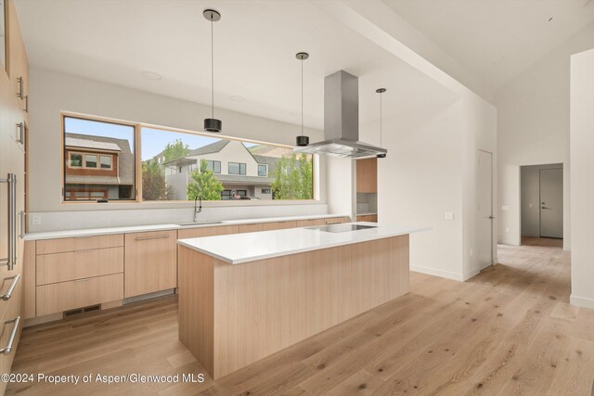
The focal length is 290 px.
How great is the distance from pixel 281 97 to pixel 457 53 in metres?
3.03

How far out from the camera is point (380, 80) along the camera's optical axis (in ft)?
11.6

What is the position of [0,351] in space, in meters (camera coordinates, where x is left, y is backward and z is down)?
(1.40, -1.36, 0.73)

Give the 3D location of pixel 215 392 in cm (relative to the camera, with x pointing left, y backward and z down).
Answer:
(53, -186, 126)

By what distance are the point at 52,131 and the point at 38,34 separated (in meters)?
1.12

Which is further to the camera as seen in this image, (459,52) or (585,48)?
(585,48)

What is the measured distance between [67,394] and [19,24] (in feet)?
9.69

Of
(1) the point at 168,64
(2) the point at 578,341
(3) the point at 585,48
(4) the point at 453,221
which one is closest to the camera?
(2) the point at 578,341

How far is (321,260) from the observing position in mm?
2658

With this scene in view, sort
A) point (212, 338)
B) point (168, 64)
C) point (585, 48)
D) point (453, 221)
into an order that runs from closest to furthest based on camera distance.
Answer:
point (212, 338) → point (168, 64) → point (453, 221) → point (585, 48)

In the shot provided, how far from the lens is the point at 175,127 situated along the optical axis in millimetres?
4289

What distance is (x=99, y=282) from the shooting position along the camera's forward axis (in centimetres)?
311

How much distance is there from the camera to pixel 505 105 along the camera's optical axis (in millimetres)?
7449

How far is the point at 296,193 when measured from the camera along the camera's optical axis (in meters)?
6.14

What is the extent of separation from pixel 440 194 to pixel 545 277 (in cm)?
203

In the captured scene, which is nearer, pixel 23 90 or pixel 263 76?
pixel 23 90

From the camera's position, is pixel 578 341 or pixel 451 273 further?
pixel 451 273

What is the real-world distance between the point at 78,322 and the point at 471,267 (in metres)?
5.22

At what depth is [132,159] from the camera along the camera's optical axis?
13.2ft

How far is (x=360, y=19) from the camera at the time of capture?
240 centimetres

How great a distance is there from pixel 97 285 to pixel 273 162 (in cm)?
358

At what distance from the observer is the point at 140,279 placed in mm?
3371

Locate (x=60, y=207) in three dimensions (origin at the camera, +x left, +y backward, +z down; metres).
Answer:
(2.77, -3.38, 0.11)
